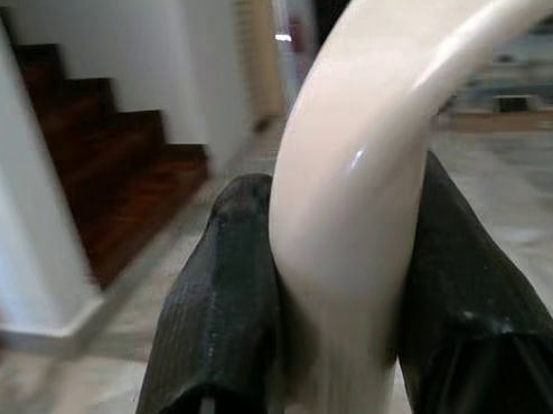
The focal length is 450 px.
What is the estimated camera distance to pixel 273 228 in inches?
2.52

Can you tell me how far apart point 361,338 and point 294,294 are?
0.48 inches

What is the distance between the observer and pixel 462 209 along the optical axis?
70mm

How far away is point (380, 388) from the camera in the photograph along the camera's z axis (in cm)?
7.6

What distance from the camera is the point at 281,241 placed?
62 millimetres

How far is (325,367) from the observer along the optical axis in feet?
0.228

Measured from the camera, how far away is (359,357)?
6.9 cm

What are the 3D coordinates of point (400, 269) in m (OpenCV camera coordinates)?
(0.017, 0.008, 0.061)

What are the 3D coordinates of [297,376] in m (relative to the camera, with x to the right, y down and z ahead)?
(0.003, 0.027, 0.072)

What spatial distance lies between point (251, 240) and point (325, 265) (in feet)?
0.042

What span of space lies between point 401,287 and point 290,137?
0.026 meters

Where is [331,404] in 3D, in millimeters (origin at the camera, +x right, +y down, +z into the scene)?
(9, 32, 75)

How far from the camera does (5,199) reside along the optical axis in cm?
99.3

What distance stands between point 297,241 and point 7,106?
3.686 ft

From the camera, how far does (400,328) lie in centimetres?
6.9

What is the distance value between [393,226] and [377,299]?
0.011 meters

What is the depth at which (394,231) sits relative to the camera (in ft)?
0.189
